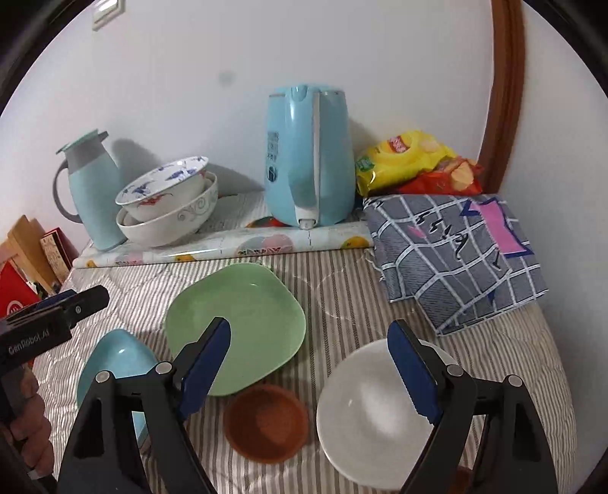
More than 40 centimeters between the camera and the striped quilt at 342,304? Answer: no
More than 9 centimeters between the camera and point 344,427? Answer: yes
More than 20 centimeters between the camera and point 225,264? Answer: yes
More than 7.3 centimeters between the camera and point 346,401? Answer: yes
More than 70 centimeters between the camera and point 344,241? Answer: no
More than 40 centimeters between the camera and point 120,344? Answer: no
